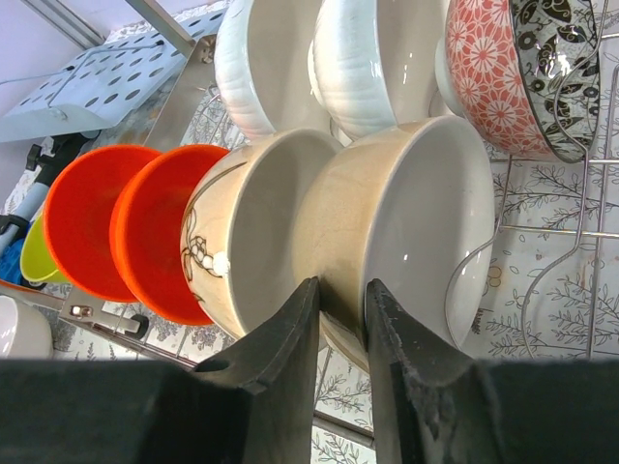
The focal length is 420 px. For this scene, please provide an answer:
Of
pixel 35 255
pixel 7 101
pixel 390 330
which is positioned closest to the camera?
pixel 390 330

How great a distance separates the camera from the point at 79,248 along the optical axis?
28.9 centimetres

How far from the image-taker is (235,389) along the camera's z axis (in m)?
0.042

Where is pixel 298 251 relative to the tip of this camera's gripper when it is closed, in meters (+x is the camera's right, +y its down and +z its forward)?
(-0.016, -0.012, 0.018)

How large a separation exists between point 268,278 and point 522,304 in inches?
5.86

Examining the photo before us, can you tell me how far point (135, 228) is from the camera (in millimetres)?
236

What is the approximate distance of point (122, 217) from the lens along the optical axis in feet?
0.753

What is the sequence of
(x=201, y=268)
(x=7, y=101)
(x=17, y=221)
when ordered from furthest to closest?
(x=7, y=101)
(x=17, y=221)
(x=201, y=268)

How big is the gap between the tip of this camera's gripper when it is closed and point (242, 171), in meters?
0.065

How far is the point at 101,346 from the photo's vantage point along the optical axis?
0.414 m

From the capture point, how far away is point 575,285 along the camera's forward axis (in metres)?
0.221

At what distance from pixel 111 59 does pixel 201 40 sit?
313 mm

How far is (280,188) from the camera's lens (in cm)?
19.6

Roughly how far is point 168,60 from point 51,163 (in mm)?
215

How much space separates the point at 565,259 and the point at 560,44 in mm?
125

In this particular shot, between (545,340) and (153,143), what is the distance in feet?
1.121

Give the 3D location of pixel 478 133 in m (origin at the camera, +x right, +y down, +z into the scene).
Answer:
(0.083, -0.048, 0.199)

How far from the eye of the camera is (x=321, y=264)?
152mm

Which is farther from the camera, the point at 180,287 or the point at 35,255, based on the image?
the point at 35,255

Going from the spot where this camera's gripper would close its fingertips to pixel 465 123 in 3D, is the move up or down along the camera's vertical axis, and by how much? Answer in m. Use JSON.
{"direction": "up", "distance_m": 0.067}

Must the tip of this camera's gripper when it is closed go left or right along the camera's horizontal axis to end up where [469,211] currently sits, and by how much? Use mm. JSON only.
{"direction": "right", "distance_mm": 71}

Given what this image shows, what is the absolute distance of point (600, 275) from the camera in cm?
21.7

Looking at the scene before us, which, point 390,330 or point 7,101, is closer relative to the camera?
point 390,330

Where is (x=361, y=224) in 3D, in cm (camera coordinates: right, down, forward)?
(1.7, -0.2, 13.8)

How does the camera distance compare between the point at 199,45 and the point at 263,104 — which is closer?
the point at 263,104

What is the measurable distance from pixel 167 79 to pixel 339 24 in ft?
1.239

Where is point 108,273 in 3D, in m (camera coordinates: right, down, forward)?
(-0.137, 0.028, 0.298)
